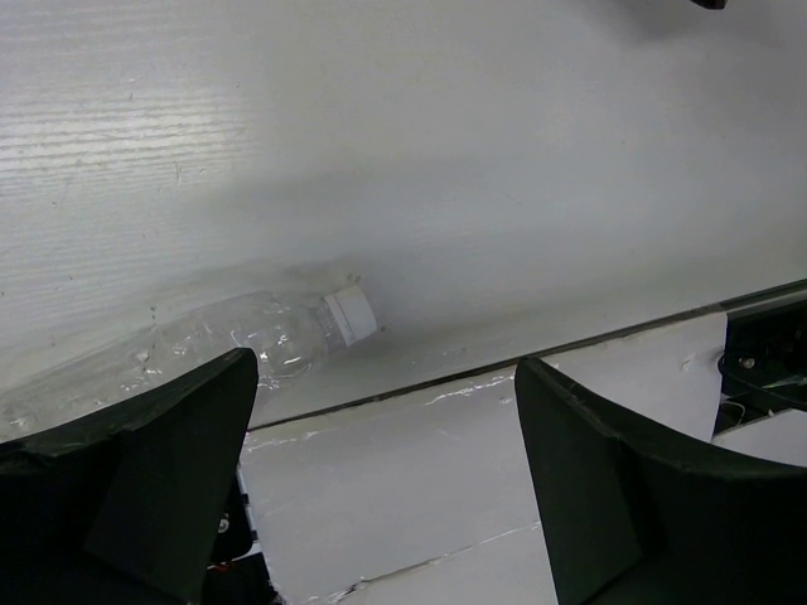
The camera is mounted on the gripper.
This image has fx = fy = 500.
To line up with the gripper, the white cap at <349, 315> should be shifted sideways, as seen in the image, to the right.
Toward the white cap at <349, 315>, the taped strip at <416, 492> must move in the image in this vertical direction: up.
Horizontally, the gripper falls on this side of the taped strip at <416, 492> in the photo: left
